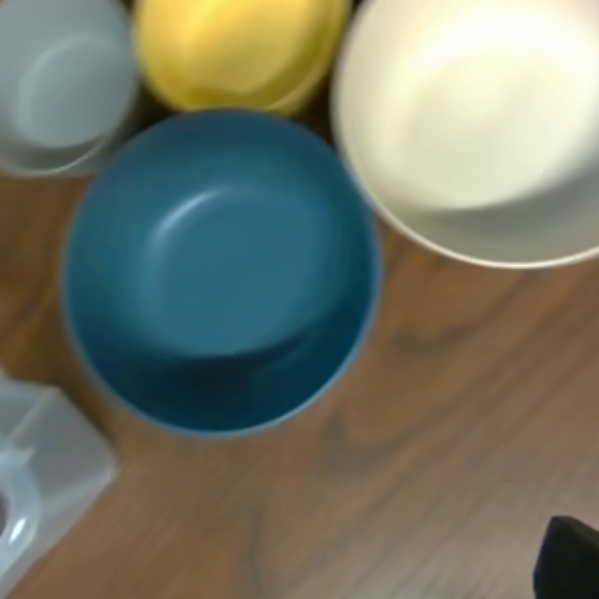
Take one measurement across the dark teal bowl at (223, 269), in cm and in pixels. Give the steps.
True size ≈ 16.7 cm
Edges: (106, 386), (334, 158)
Size in the image = sqrt((334 - 106)^2 + (386 - 158)^2) = 322 px
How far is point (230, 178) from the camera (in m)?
0.372
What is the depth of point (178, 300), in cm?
38.8
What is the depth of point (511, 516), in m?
0.335
